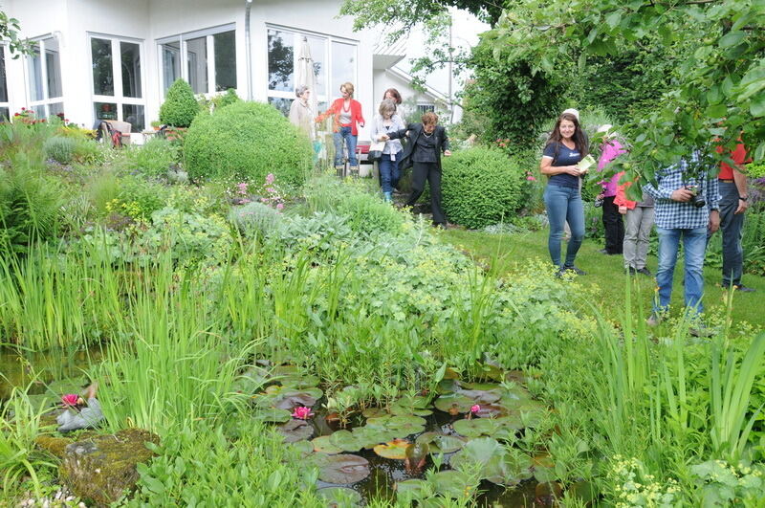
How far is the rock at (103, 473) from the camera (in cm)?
212.9
